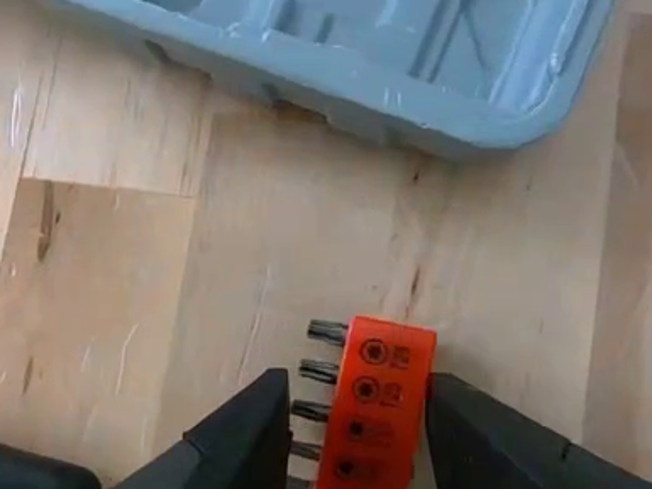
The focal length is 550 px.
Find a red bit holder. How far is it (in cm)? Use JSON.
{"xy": [375, 418], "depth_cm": 10.6}
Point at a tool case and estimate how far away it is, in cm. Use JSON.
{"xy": [375, 76], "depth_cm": 10.3}
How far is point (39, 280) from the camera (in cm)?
12.6
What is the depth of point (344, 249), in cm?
12.2
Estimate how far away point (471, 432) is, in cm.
8.2
